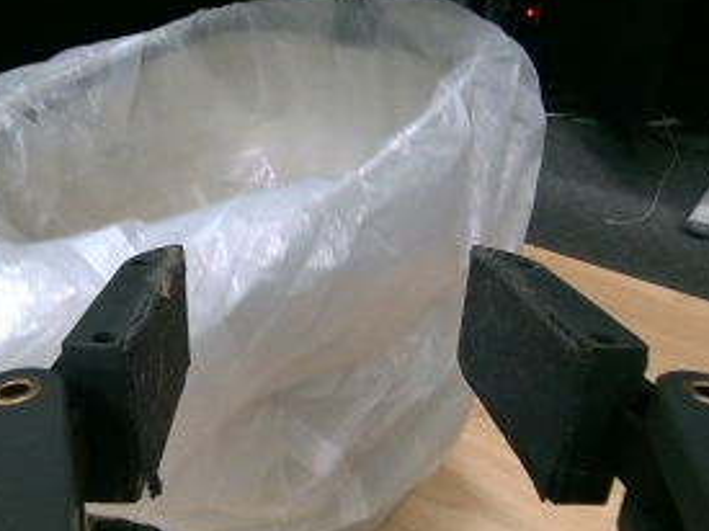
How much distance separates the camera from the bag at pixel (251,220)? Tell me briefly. 0.4 feet or so.
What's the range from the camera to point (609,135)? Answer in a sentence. Its depth is about 6.0 feet.
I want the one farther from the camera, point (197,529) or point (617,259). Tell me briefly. Point (617,259), I'd say.
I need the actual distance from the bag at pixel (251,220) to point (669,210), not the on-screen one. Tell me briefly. Roughly 5.3 feet.
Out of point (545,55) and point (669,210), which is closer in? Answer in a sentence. Point (669,210) is closer to the camera.
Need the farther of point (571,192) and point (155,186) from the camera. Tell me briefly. Probably point (571,192).
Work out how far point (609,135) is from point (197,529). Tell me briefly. Straight line: 6.2 feet.
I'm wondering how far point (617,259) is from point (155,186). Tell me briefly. About 4.3 feet apart.
